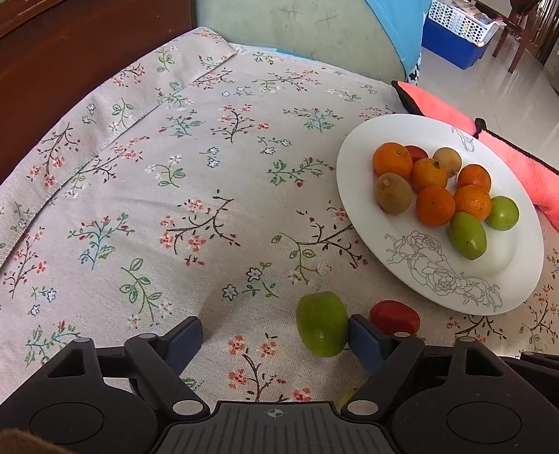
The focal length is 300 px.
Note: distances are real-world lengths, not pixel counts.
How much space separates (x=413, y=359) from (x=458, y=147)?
0.840ft

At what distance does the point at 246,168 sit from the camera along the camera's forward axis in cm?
22.8

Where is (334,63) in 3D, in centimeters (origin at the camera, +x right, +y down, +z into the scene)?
(7.4, -22.5, 36.1)

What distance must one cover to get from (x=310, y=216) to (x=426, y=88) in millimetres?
1158

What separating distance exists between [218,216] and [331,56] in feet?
0.96

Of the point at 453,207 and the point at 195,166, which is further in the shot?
the point at 195,166

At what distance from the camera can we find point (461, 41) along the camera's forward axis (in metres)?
1.16

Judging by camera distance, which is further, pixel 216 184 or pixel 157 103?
pixel 157 103

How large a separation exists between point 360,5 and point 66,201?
14.87 inches

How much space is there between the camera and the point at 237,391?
14.0cm

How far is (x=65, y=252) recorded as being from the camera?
17.7 centimetres

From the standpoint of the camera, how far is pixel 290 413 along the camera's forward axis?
58mm

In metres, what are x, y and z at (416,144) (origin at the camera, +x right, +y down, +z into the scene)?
(0.128, -0.080, 0.254)

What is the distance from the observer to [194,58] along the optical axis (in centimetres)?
31.6

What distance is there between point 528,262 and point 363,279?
6.02 inches

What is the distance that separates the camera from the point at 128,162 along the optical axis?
227mm

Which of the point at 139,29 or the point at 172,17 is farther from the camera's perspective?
the point at 172,17

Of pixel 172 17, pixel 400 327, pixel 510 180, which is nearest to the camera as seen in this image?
pixel 400 327

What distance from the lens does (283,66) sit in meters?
0.34

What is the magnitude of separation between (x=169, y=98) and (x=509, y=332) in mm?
384

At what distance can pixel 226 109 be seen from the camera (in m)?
0.28

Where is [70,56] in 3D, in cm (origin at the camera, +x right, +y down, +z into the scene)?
(-19.4, -16.6, 19.7)

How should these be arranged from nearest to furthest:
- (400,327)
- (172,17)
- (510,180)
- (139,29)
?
1. (400,327)
2. (510,180)
3. (139,29)
4. (172,17)
